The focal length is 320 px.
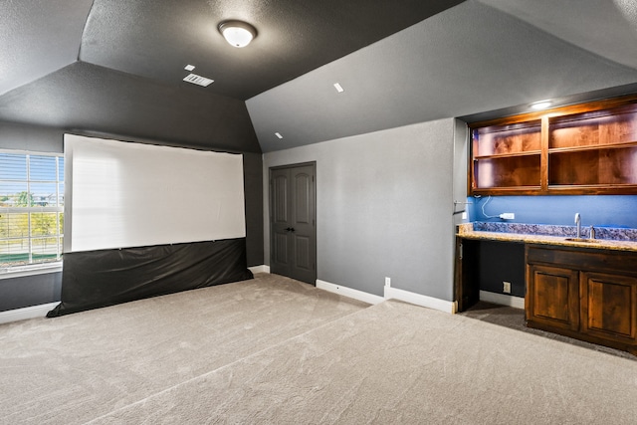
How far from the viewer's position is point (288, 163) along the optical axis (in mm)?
5641

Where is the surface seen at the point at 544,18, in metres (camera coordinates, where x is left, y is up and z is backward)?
(-1.58, 1.35, -2.22)

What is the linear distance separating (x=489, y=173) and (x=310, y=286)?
3080 mm

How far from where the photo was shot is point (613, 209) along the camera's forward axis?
325 centimetres

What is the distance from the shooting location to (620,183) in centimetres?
311

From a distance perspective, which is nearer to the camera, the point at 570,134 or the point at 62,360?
the point at 62,360

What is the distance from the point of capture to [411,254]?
13.0 feet

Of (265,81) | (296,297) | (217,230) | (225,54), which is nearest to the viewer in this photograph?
(225,54)

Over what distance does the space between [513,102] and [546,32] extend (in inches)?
32.5

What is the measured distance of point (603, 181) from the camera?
10.7 ft

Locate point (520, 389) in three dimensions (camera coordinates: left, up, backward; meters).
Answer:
(-1.36, -1.19, -2.15)

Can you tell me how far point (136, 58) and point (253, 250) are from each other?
3762 millimetres

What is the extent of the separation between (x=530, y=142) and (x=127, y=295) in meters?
5.52

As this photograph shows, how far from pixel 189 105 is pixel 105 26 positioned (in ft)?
5.85

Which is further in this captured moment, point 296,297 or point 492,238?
point 296,297

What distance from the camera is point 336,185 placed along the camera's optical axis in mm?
4809

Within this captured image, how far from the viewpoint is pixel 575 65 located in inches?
101

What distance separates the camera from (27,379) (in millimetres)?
2484

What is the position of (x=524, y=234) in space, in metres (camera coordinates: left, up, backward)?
(-2.36, -0.25, -3.66)

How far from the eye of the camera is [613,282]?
2699 mm

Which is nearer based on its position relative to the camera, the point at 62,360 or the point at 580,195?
the point at 62,360

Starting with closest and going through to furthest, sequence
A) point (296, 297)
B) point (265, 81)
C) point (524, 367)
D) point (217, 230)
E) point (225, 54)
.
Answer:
point (524, 367)
point (225, 54)
point (265, 81)
point (296, 297)
point (217, 230)

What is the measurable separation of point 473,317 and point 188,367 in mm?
2947
